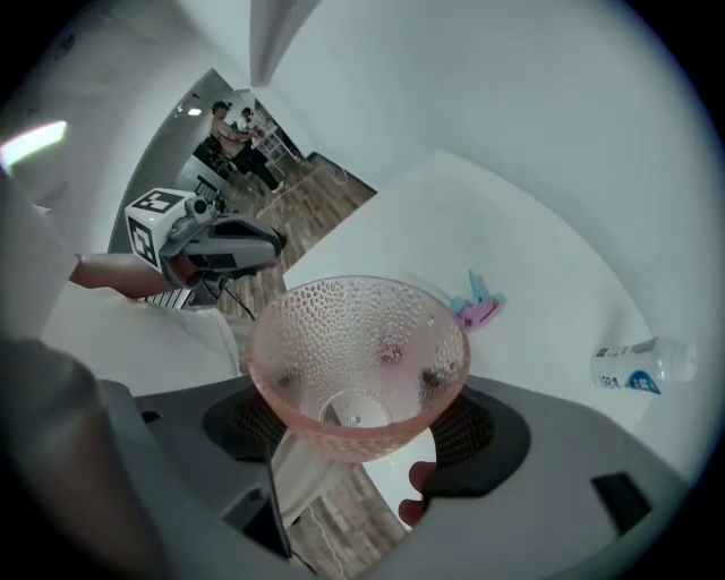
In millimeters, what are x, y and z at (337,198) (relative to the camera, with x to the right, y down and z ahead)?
(-260, -980, 1756)

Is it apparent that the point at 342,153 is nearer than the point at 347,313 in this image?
No

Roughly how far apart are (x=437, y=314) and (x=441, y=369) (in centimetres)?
2.6

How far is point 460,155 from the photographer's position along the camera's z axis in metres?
0.387

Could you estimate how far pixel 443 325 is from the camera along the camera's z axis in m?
0.074

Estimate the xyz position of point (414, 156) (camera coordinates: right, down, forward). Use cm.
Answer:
(22.4, -55.2, 60.5)

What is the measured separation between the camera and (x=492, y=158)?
31.1 centimetres

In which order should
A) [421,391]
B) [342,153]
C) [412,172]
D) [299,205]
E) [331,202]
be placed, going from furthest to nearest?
1. [299,205]
2. [331,202]
3. [342,153]
4. [412,172]
5. [421,391]

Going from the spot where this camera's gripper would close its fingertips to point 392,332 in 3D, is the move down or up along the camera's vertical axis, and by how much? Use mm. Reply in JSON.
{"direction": "up", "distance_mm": 28}

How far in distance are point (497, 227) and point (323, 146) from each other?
2.283m

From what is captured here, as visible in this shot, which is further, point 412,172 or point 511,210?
point 412,172

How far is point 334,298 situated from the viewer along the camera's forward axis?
91 mm

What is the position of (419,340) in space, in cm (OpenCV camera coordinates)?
(3.0, 2.7, 8.4)

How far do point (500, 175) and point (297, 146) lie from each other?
10.085 feet

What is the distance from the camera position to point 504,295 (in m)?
0.241

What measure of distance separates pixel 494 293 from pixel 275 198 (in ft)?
10.108

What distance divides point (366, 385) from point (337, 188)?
2129 mm

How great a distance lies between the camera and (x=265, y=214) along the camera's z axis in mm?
2386

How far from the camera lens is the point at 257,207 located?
8.681ft

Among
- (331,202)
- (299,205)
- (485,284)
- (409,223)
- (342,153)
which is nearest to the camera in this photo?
(485,284)

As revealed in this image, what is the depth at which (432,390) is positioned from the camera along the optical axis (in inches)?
2.79

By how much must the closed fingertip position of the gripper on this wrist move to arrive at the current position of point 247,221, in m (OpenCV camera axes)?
(-0.136, -0.138, 0.081)

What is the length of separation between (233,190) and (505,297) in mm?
5751

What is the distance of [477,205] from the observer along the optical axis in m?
0.309

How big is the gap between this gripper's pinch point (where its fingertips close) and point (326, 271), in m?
0.332

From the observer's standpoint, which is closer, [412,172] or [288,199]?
[412,172]

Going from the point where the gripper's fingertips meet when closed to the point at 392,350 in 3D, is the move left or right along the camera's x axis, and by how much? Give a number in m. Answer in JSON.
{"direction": "right", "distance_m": 0.025}
